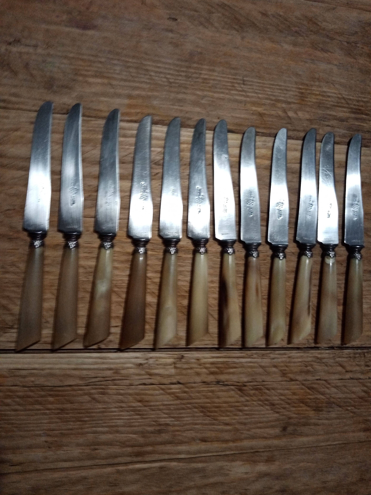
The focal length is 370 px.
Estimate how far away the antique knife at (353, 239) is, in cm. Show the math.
Opposite edges: (354, 135), (353, 341)
Real size across the view: about 23.4 cm
Size in pixels = sqrt((354 - 353)^2 + (341 - 135)^2) = 206 px
Distance = focal length * real size / size in pixels = 370 * 23.4 / 206 = 42.0 cm
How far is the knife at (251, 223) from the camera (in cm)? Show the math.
Opposite edges: (248, 127), (252, 344)
Real size across the view: about 23.2 cm
Size in pixels = sqrt((252 - 248)^2 + (344 - 127)^2) = 217 px
Distance = focal length * real size / size in pixels = 370 * 23.2 / 217 = 39.6 cm
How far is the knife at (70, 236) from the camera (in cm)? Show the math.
Opposite edges: (77, 104), (63, 346)
Real size across the view: about 23.5 cm
Size in pixels = sqrt((77 - 63)^2 + (346 - 104)^2) = 242 px
Distance = focal length * real size / size in pixels = 370 * 23.5 / 242 = 35.9 cm
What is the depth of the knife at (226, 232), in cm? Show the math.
Opposite edges: (222, 119), (230, 344)
Real size across the view: about 23.7 cm
Size in pixels = sqrt((230 - 222)^2 + (344 - 119)^2) = 225 px
Distance = focal length * real size / size in pixels = 370 * 23.7 / 225 = 39.0 cm
